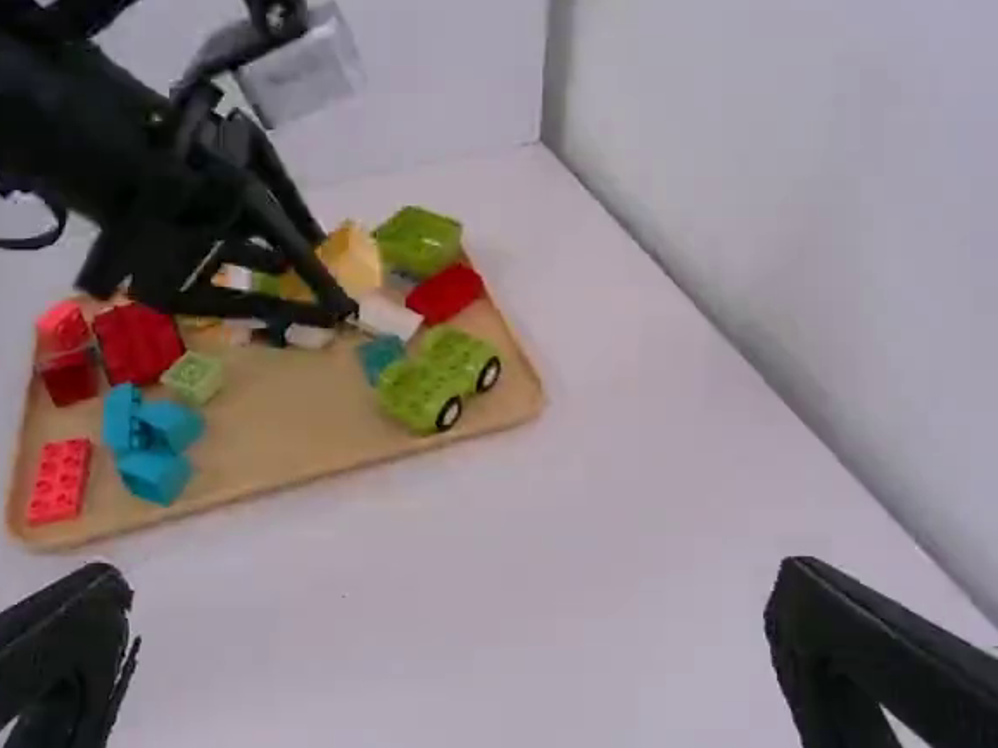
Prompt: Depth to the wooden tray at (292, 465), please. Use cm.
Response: Somewhere near 47.6 cm.

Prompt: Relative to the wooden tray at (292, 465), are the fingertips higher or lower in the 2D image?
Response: The fingertips are lower in the 2D image.

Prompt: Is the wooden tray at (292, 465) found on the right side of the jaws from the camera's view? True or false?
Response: False

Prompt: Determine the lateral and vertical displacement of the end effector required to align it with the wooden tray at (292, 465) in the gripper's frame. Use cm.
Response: The gripper should go 11.1 cm left and 20.8 cm down.

